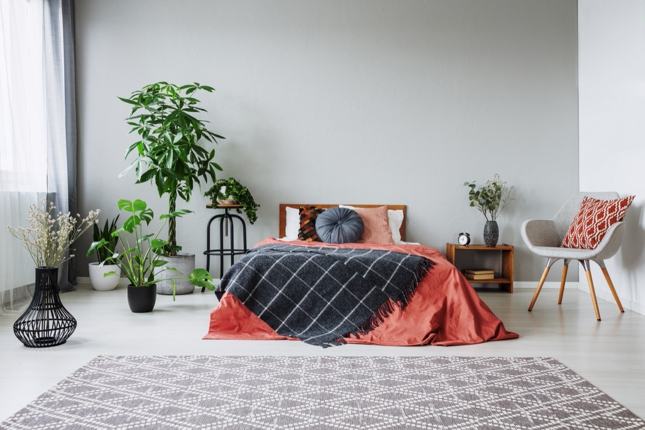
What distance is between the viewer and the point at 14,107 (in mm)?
3877

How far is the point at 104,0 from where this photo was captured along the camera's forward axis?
16.1ft

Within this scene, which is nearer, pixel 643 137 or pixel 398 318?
pixel 398 318

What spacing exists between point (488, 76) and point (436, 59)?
21.5 inches

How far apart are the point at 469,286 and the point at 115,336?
2215 millimetres

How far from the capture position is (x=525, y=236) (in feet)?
13.1

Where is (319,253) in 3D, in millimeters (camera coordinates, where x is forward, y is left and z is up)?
(3252, 20, -258)

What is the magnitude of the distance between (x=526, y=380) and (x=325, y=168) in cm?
306

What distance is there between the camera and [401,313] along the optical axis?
9.96ft

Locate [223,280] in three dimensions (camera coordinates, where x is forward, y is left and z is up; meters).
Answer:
(3.17, 0.64, -0.43)

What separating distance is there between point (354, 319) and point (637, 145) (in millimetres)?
2672

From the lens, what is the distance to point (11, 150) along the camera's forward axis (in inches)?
151

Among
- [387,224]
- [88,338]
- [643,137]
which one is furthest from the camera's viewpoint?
[387,224]

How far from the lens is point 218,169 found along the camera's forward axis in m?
4.47

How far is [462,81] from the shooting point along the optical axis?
4898 millimetres

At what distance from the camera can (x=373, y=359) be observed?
8.50ft

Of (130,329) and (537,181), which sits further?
(537,181)

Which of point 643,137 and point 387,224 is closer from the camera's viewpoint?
point 643,137

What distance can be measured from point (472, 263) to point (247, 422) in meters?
3.58

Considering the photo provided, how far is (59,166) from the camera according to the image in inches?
176

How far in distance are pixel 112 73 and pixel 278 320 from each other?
10.8 ft

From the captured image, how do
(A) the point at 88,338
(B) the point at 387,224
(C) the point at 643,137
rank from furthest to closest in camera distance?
(B) the point at 387,224 > (C) the point at 643,137 > (A) the point at 88,338

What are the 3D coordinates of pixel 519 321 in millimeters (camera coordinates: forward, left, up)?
(3488, -1400, -754)
